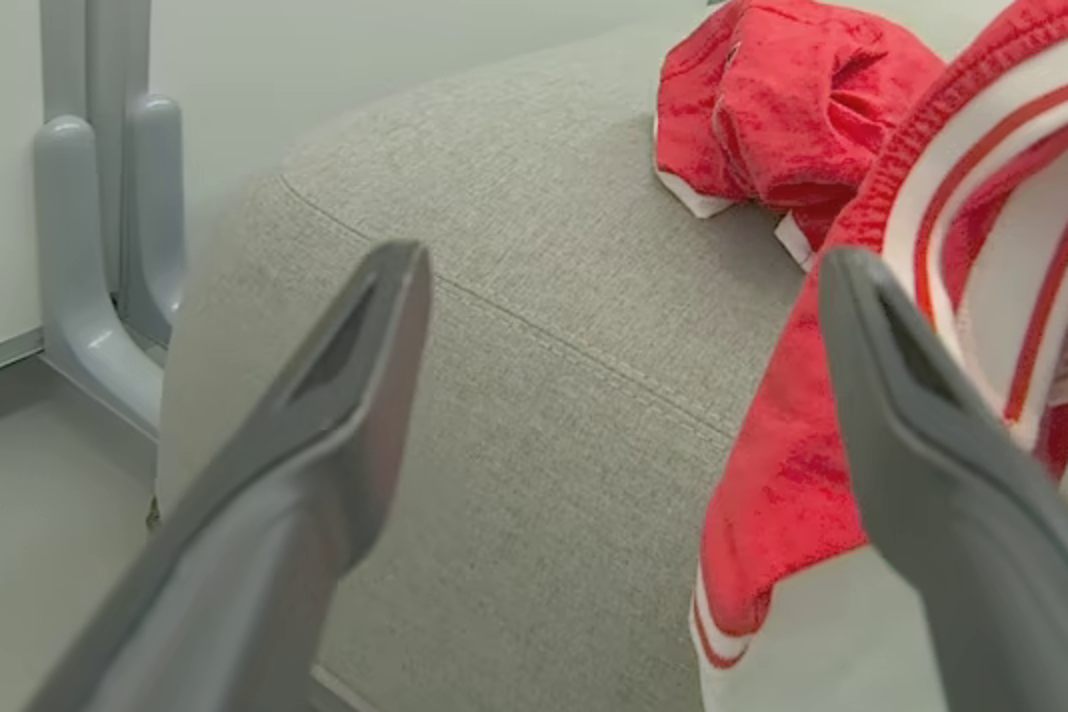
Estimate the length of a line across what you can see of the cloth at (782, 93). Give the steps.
Physical size ≈ 10.6 cm
Edge pixels: (700, 214), (841, 8)
Apparent size = √((841 - 700)² + (214 - 8)²) = 250 px
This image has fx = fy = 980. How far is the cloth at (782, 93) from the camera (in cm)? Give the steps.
Depth = focal length · physical size / apparent size = 980 · 10.6 / 250 = 41.6 cm
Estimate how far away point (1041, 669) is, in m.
0.062
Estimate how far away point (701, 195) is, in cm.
42.7
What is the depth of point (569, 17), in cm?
112.5
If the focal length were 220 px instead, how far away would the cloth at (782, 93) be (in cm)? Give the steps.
Depth = focal length · physical size / apparent size = 220 · 10.6 / 250 = 9.3 cm
